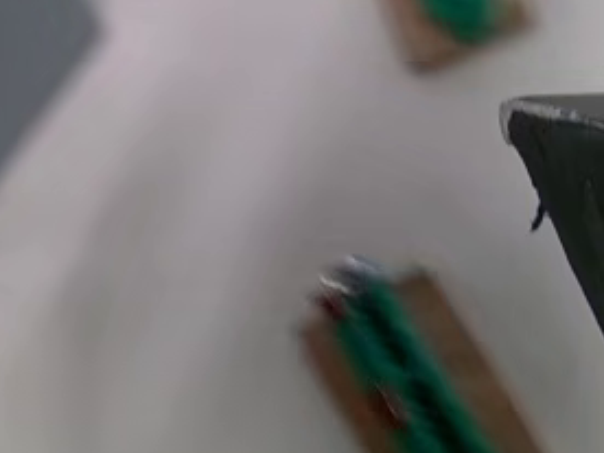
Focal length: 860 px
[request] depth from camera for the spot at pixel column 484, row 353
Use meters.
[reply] Roughly 0.142 m.
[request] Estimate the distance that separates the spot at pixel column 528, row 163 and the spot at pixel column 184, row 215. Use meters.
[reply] approx 0.078 m
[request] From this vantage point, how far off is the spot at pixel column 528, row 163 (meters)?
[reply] Estimated at 0.107 m.
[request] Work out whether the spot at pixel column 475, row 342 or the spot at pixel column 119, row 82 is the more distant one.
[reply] I think the spot at pixel column 119, row 82.
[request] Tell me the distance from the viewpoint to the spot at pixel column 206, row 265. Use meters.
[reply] The camera is 0.163 m from the spot at pixel column 206, row 265.
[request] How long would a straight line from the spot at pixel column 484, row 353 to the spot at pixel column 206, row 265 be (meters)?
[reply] Estimated: 0.052 m.
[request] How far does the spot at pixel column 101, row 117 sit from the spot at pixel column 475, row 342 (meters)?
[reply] It comes to 0.089 m.
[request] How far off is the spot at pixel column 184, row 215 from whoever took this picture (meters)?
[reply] 0.168 m.
